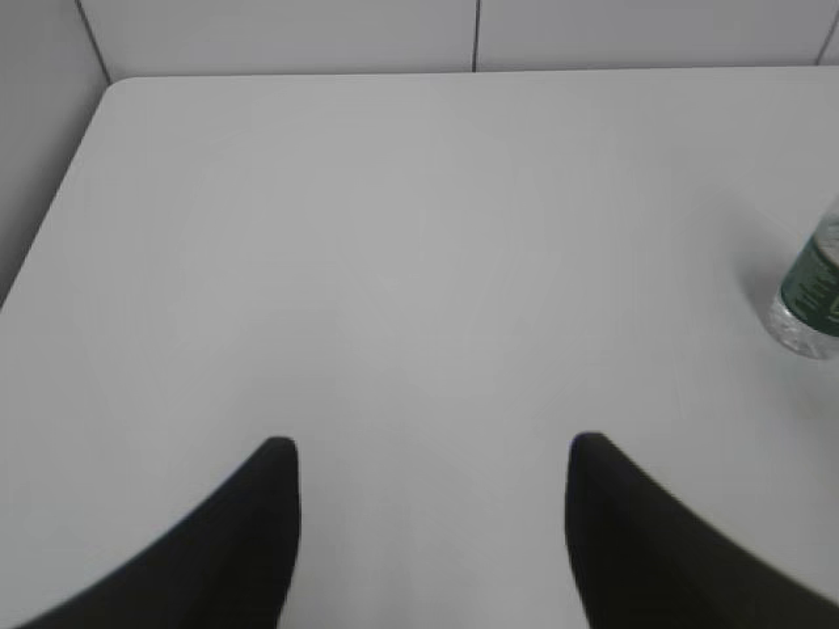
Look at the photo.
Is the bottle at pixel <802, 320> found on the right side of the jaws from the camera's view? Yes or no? Yes.
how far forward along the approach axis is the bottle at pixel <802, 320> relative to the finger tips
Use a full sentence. Projected onto the approach axis, the distance from the fingertips to the bottle at pixel <802, 320> comes to 31.5 cm.
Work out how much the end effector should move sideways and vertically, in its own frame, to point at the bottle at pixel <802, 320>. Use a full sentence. Move the gripper 26.0 cm to the right and 10.3 cm down.
